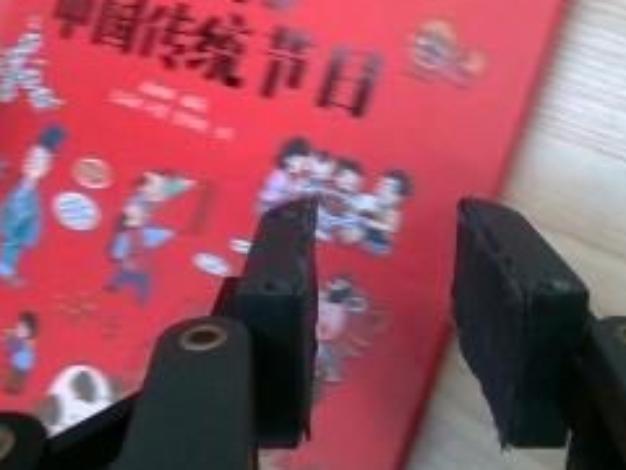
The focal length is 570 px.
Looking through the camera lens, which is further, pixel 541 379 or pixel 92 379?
pixel 92 379

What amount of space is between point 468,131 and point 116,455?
88 mm

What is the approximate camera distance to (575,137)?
119 mm

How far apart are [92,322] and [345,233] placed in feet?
0.263

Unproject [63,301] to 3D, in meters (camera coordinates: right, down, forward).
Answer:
(-0.072, 0.019, 0.170)

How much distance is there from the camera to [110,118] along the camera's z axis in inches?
6.54

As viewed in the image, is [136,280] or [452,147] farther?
[136,280]

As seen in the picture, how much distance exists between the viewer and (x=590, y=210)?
0.118 m

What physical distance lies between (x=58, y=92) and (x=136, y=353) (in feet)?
0.273

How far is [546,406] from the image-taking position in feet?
0.234

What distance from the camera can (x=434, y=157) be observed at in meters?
0.116

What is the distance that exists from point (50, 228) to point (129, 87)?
0.049m

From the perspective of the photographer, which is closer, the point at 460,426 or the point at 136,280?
the point at 460,426

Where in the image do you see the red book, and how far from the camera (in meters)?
(220, 66), 0.152 meters

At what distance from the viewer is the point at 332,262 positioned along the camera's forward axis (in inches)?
5.42

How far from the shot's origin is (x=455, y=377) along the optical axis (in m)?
0.129

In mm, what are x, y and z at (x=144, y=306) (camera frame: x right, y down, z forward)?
(-45, 19, 157)

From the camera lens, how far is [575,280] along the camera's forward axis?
0.219 ft
